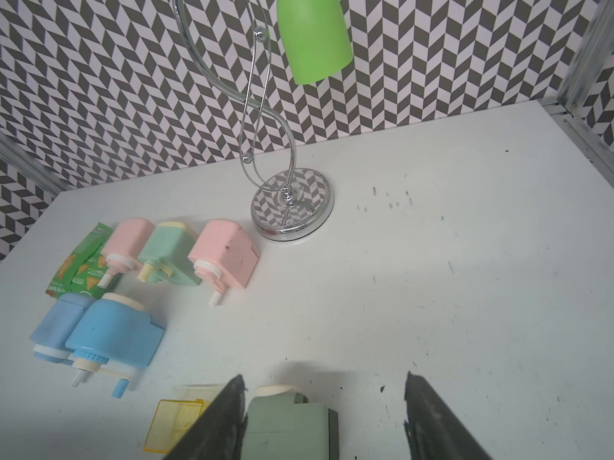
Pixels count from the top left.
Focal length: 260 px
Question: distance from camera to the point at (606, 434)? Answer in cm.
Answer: I'd say 21.2 cm.

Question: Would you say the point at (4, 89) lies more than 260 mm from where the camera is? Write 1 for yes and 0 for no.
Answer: 1

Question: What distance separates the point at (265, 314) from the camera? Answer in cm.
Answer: The camera is 33.9 cm from the point at (265, 314).

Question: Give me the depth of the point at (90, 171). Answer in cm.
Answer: About 65.3 cm from the camera.

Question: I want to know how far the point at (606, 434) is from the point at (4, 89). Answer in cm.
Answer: Around 99.7 cm, point to point.

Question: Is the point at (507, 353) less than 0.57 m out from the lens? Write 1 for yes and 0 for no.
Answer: 1

